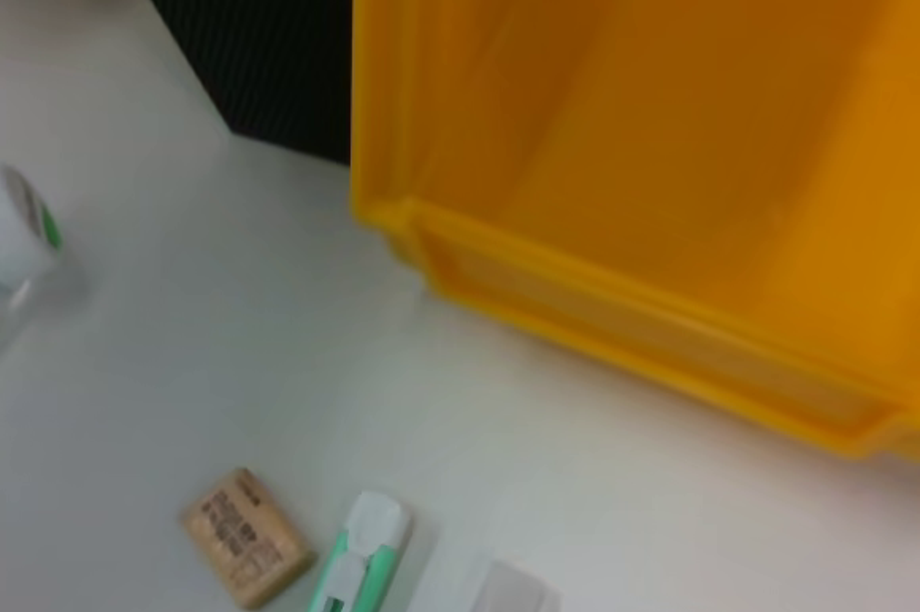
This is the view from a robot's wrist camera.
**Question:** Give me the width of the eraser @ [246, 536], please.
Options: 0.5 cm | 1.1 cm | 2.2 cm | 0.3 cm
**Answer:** 2.2 cm

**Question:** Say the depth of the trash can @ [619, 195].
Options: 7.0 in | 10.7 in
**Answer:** 10.7 in

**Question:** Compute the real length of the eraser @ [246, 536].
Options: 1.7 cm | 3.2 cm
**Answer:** 3.2 cm

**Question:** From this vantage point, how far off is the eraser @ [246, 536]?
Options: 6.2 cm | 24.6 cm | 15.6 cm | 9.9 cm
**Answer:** 24.6 cm

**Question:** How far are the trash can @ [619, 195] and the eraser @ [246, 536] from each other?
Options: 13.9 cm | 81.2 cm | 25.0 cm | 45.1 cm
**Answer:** 13.9 cm

